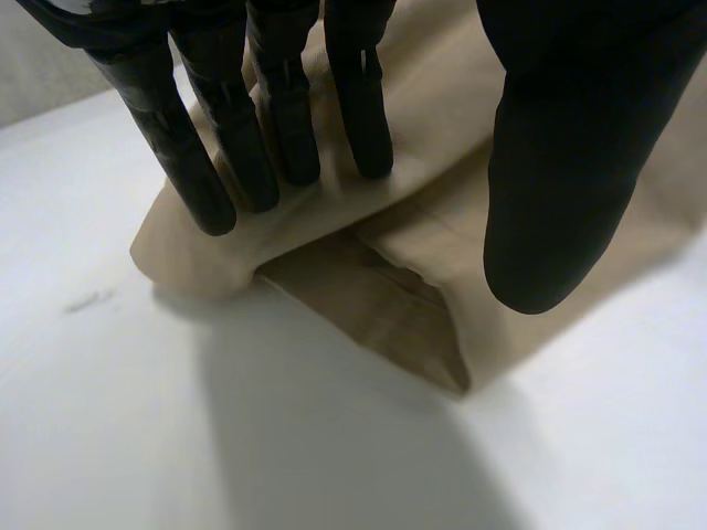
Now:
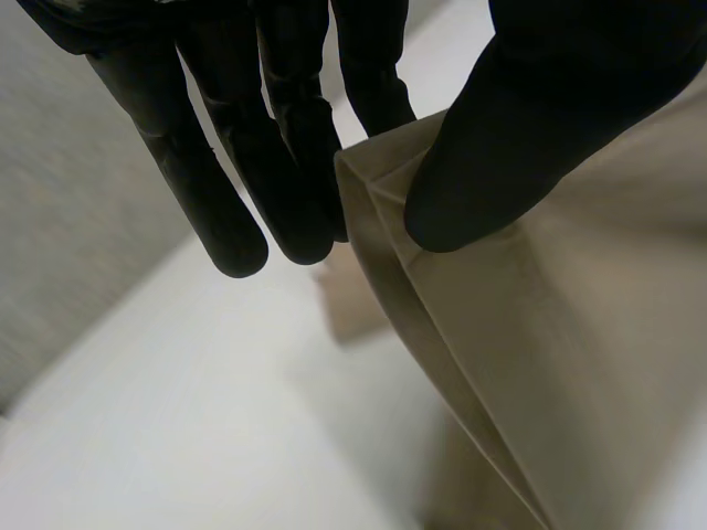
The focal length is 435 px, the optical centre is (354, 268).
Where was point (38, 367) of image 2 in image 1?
[8, 114]
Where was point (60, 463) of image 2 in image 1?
out of view
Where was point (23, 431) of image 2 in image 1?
out of view
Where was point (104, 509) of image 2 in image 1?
[18, 249]
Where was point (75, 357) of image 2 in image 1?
[50, 120]
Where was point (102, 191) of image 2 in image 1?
out of view
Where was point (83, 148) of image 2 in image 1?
out of view
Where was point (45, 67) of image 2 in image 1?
out of view
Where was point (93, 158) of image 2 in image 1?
out of view
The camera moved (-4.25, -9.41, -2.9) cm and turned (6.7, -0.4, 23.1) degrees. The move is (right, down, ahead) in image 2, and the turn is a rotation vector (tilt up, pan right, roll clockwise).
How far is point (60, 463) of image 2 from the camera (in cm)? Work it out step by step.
In image 1: out of view, so can't triangulate
Depth ≈ 53.7 cm
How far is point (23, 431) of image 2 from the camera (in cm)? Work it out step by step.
In image 1: out of view, so can't triangulate
Depth ≈ 61.5 cm
